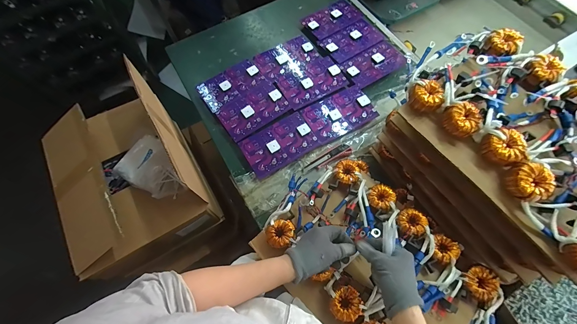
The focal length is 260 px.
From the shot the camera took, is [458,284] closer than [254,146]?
Yes

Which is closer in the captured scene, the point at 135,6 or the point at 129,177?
the point at 129,177

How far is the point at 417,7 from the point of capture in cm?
95.2

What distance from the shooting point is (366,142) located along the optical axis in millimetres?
746

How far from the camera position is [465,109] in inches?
18.04

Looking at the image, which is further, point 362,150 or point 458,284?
point 362,150

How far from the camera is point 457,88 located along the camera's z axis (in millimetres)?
492

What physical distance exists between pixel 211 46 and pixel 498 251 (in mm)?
994

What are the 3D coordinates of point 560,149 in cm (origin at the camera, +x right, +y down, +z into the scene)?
(45.6, -2.1, 42.8)

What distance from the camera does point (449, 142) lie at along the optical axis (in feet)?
1.582

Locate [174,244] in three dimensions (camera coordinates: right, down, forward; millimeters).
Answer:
(-321, 232, 720)

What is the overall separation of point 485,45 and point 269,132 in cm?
52.7

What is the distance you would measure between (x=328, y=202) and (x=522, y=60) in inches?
18.45

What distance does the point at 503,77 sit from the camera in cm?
49.2

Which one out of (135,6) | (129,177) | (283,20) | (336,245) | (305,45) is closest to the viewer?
(336,245)

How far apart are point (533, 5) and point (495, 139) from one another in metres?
0.958

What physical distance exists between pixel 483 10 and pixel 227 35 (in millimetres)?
1002

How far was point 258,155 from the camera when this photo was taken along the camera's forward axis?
70.7 cm

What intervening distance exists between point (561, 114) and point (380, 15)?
0.674m

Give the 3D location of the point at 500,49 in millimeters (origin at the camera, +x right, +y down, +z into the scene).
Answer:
(426, -227, 513)

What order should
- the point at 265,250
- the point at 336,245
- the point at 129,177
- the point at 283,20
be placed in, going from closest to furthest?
the point at 336,245 → the point at 265,250 → the point at 129,177 → the point at 283,20

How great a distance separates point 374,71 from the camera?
2.646 feet

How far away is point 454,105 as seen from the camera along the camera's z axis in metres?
0.464
